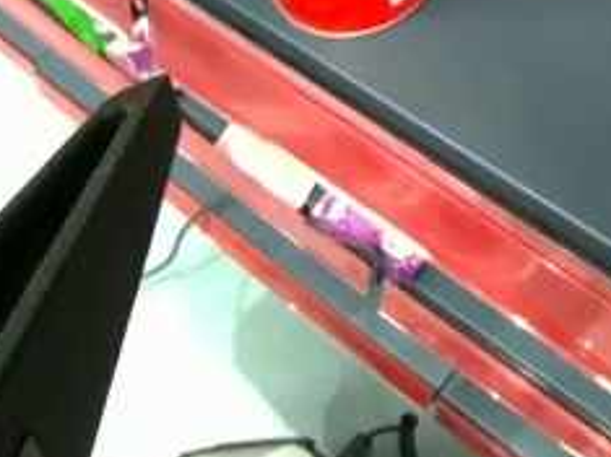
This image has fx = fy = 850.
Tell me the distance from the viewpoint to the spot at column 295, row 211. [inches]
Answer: ~30.8in
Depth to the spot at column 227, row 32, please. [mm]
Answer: ~333mm
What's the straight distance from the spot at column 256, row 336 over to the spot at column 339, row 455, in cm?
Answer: ~21.8cm
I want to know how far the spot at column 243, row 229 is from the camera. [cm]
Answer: ~124.6cm
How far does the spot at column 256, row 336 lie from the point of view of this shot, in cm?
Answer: ~129.4cm
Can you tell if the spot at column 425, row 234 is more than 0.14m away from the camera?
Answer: Yes
